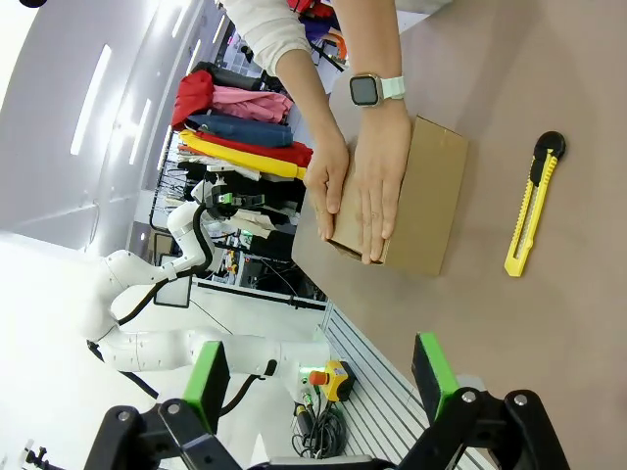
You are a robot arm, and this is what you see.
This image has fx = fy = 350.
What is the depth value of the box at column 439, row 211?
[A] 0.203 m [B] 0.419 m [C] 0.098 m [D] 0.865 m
[B]
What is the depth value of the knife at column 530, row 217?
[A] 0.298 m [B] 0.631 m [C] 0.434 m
[A]
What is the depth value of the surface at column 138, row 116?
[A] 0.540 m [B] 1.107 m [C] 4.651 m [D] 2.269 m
[C]
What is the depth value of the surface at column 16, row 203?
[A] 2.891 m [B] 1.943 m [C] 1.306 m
[B]
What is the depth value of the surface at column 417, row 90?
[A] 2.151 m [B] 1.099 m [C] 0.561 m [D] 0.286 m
[C]
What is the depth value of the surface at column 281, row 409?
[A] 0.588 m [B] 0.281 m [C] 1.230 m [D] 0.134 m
[C]
